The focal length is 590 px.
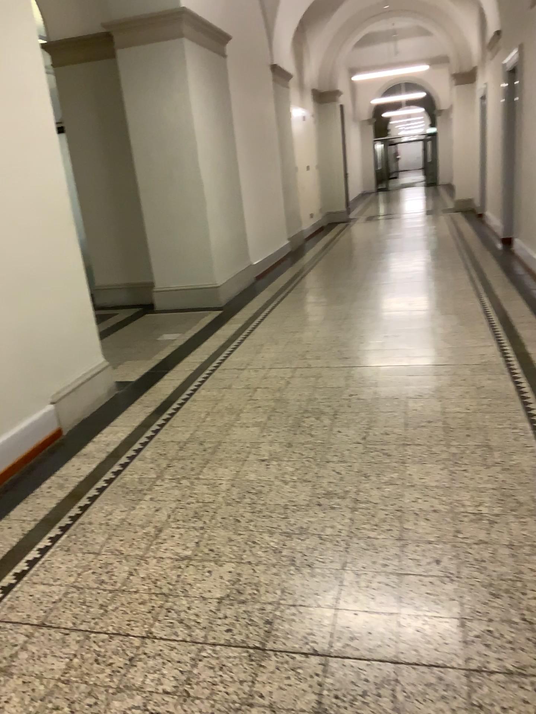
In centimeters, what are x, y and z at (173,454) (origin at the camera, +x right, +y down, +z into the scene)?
(-50, 57, 320)

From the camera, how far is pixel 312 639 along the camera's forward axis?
1851 millimetres

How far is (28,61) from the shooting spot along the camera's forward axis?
10.8 ft

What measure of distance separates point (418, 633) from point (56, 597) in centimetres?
128

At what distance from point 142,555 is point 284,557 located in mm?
572

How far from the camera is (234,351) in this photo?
15.9 ft

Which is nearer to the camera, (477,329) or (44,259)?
(44,259)

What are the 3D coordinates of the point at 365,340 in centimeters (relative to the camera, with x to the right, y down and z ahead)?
(79, -7, 473)

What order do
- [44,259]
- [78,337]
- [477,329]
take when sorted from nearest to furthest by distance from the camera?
[44,259] → [78,337] → [477,329]

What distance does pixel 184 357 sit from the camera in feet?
15.9

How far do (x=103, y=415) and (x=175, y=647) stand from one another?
7.05ft

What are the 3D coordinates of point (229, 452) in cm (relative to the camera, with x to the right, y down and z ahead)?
(-20, 55, 316)

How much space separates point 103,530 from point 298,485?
0.88m

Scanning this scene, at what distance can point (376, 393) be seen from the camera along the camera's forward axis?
3.69 m

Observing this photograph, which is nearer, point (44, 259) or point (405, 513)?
point (405, 513)

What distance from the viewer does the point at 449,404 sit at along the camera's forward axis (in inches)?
135

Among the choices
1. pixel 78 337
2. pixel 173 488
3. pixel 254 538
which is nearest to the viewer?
pixel 254 538

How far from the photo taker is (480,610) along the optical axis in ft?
6.15

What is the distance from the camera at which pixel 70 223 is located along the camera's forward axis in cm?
377

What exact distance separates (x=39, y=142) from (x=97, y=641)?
8.92 ft

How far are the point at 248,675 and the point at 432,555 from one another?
0.80 m

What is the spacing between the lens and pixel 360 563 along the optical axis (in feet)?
7.11
